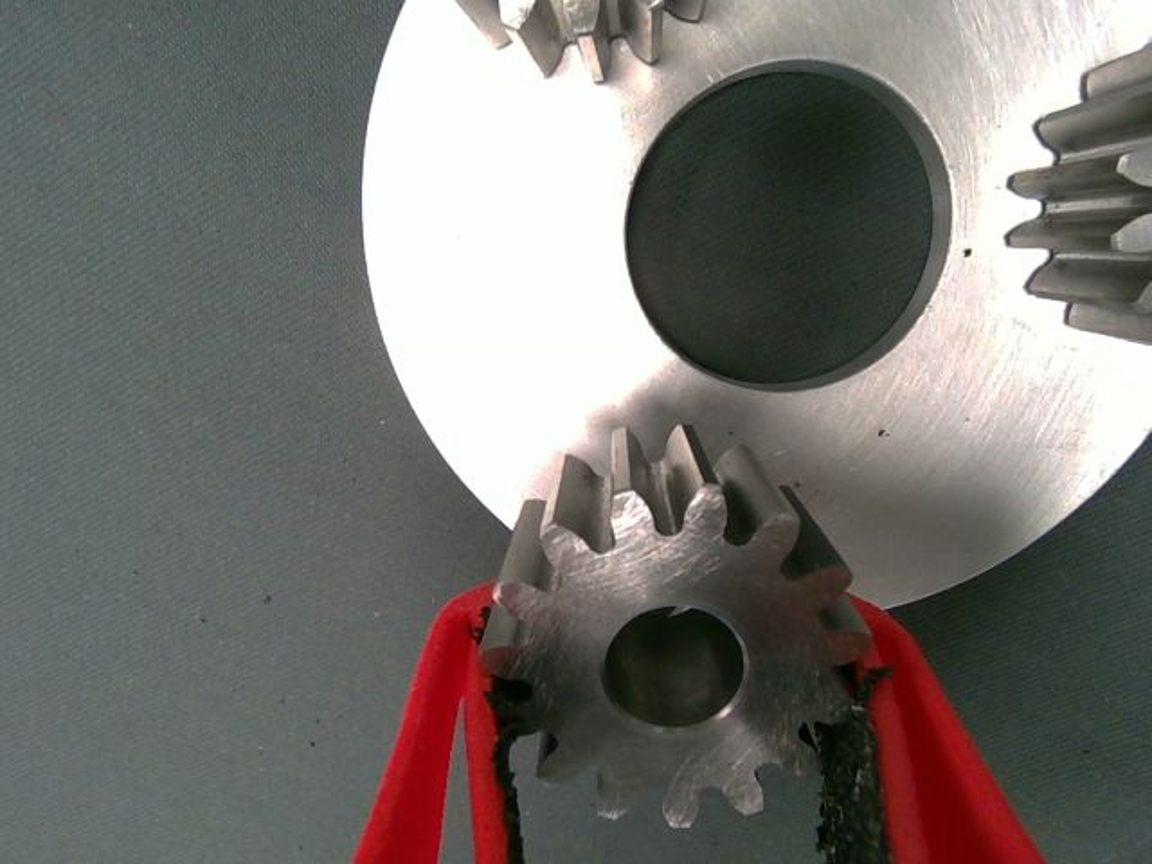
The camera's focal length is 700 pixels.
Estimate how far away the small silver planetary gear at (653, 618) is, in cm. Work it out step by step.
Actual size ≈ 3.9 cm
Edges: (554, 493), (769, 764)
Size in pixels = √((769 − 554)² + (764 − 493)²) = 346 px
Distance = focal length × actual size ÷ size in pixels = 700 × 3.9 ÷ 346 = 7.9 cm
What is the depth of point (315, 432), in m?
0.130
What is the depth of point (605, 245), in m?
0.113
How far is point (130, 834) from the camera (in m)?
0.161
